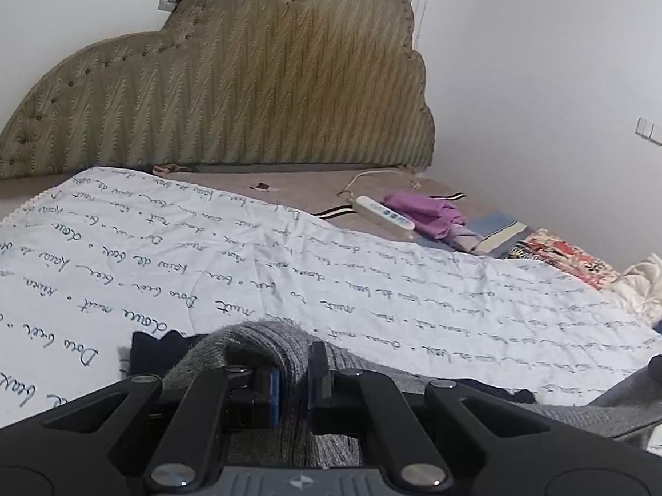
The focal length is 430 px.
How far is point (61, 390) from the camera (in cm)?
28.9
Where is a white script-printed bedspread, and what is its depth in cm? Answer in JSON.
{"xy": [26, 323], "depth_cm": 33.6}
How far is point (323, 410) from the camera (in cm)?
9.6
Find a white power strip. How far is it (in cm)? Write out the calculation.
Pixel: (362, 205)
Edge pixels: (354, 200), (413, 230)
Apparent span = √((413 − 354)² + (230 − 200)²) = 66 px
Physical span ≈ 17.6 cm
Distance = focal length × physical span ÷ apparent span = 430 × 17.6 ÷ 66 = 114.7 cm
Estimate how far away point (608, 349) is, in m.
0.630
